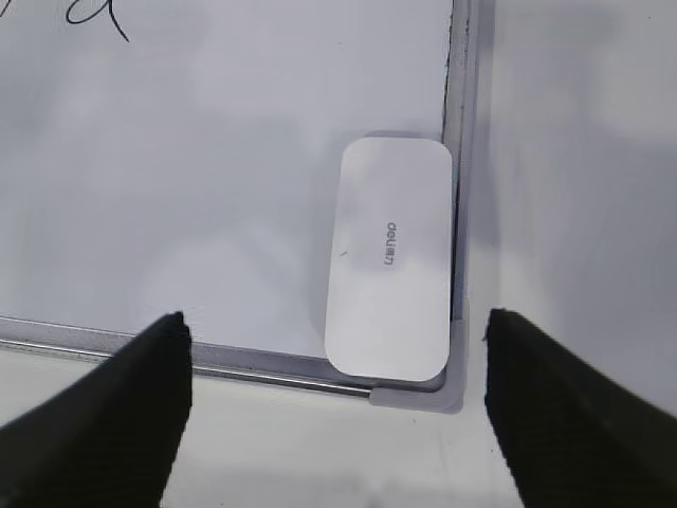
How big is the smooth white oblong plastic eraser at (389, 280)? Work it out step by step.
True span ≈ 13.6 cm
Opposite edges: (385, 378), (395, 138)
Span in the image = √((395 − 385)² + (378 − 138)²) = 240 px
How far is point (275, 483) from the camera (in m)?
0.271
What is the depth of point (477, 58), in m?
0.329
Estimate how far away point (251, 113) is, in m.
0.337
